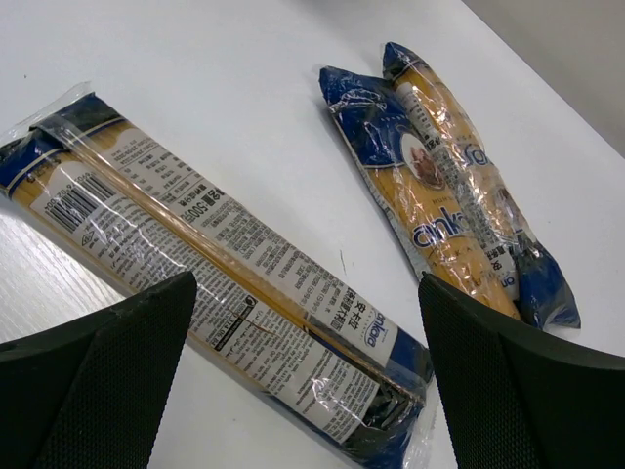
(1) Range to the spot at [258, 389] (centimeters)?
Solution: 20.8
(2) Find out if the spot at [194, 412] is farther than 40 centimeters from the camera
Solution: Nope
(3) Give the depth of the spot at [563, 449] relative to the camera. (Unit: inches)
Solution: 2.5
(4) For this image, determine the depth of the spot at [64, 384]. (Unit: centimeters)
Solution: 7.5
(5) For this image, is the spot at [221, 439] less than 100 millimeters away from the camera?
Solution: Nope
